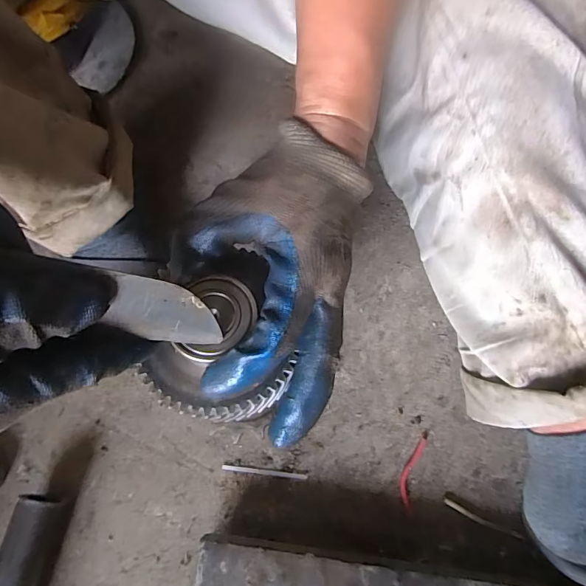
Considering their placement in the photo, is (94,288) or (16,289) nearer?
(16,289)

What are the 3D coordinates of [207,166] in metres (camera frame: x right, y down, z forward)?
(-0.093, -0.137, 0.455)

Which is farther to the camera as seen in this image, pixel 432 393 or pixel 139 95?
pixel 139 95

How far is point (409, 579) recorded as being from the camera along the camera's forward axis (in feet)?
0.951

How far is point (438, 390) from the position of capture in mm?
369

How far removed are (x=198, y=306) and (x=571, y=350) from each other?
234 millimetres

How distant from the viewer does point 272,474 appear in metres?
0.345

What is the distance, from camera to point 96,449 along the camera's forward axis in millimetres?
352

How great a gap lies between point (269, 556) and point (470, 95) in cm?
33.3

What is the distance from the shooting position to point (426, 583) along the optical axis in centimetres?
28.9

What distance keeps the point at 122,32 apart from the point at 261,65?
0.577 ft

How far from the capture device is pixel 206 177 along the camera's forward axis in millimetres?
450

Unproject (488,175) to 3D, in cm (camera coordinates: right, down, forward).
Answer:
(11.9, -7.2, 25.5)

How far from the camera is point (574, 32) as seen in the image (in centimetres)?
24.9

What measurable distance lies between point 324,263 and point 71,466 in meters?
0.285

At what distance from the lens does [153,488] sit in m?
0.343

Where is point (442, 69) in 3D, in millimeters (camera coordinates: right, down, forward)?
(95, -143, 267)

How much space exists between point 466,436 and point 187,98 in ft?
1.517

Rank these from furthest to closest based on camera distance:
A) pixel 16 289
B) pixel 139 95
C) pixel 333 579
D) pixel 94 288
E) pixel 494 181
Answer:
pixel 139 95 → pixel 333 579 → pixel 494 181 → pixel 94 288 → pixel 16 289

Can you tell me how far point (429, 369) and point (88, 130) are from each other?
1.104ft

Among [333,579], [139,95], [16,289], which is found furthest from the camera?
[139,95]

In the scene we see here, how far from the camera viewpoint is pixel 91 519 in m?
0.333

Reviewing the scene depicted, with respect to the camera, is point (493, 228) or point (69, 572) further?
point (69, 572)
